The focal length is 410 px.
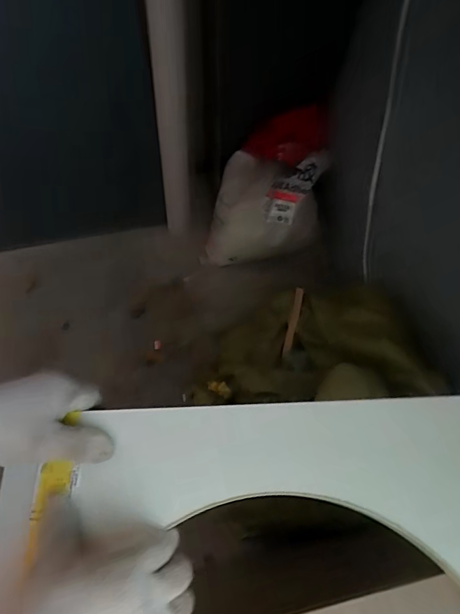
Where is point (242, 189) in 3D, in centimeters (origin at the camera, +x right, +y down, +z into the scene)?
(4.0, -36.4, 128.9)

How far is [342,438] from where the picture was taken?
1.389 feet

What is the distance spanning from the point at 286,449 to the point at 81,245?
1215 millimetres

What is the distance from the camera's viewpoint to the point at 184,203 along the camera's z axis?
1.533m

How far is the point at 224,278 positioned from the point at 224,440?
3.379ft

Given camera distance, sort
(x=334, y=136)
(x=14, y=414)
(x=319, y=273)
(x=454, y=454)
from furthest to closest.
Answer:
(x=319, y=273)
(x=334, y=136)
(x=454, y=454)
(x=14, y=414)

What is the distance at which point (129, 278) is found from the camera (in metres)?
1.445

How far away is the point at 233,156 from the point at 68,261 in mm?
664

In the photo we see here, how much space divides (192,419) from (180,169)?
1.205m

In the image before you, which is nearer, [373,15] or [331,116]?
[373,15]

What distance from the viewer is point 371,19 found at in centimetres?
103.8

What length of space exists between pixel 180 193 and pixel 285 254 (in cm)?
45.7

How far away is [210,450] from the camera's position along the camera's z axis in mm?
409

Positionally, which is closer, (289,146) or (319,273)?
(289,146)

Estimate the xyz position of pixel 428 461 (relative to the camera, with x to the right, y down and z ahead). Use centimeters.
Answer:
(19.9, 15.5, 41.6)

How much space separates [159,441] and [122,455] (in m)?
0.036

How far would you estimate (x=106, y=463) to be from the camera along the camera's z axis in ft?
1.263

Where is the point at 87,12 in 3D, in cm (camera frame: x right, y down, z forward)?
(-18.6, -38.6, 54.3)

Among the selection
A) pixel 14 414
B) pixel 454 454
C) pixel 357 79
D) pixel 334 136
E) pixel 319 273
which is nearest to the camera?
pixel 14 414

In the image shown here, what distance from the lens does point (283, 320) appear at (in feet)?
3.758

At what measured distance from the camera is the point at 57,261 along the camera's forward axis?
4.686ft

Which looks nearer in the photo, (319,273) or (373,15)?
(373,15)

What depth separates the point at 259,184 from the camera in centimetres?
125.7
